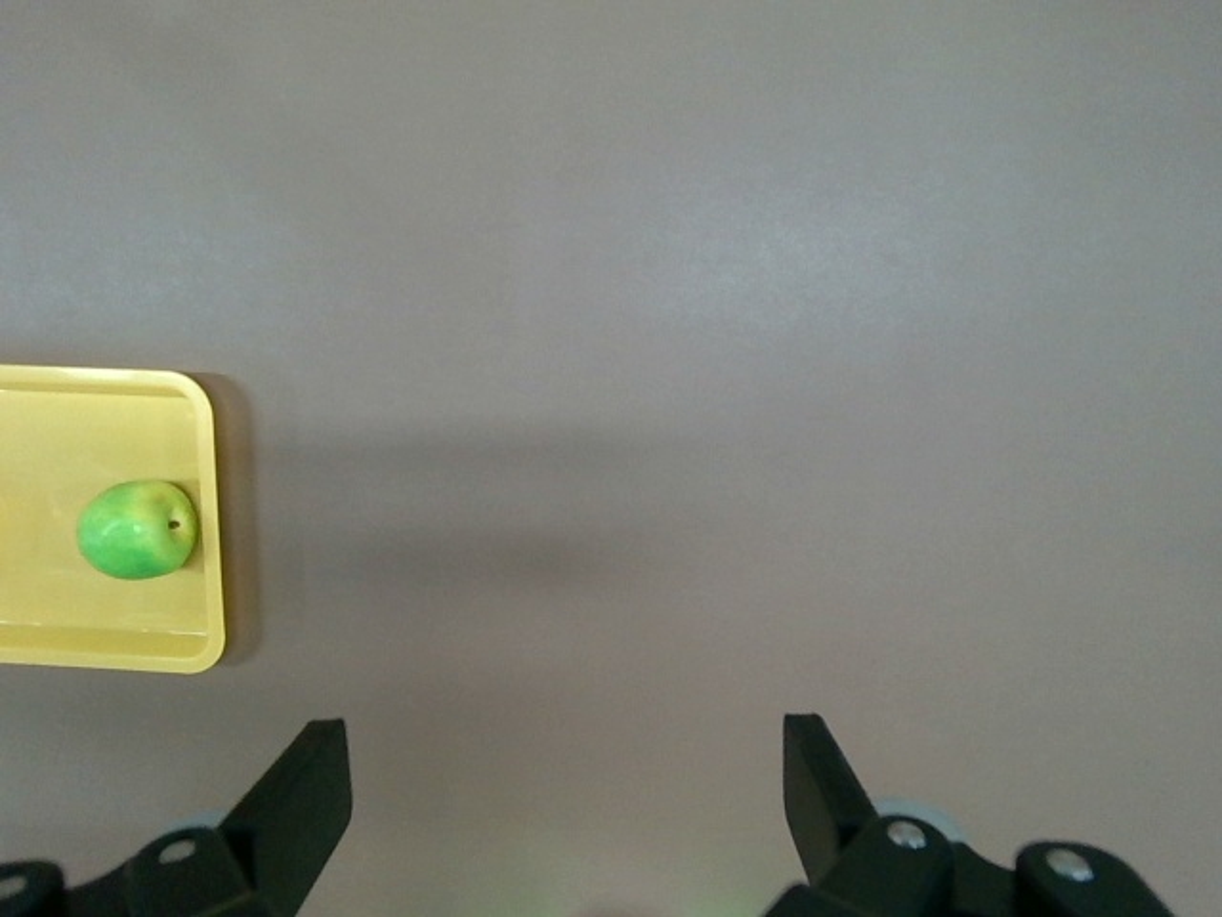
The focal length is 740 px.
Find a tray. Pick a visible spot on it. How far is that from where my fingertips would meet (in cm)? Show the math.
Where the fingertips would meet: pixel (566, 730), depth ≈ 16.4 cm
Tray: pixel (83, 430), depth ≈ 63.9 cm
Ahead = object depth - fingertip depth = 63.9 - 16.4 = 47.5 cm
Right of the fingertips ≈ -45.4 cm
Down from the fingertips ≈ -8.7 cm
Total distance = sqrt(ahead^2 + right^2 + down^2) = sqrt(47.5^2 + (-45.4)^2 + (-8.7)^2) = 66.3 cm
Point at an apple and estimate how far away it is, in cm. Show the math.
Location: (138, 530)
Edges: (137, 480), (137, 577)
Size in the image = 577 - 480 = 97 px
True size ≈ 7.9 cm
Distance = focal length * true size / size in the image = 740 * 7.9 / 97 = 60.3 cm
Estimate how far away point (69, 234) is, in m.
0.616
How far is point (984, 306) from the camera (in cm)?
57.6
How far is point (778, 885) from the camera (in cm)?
67.5
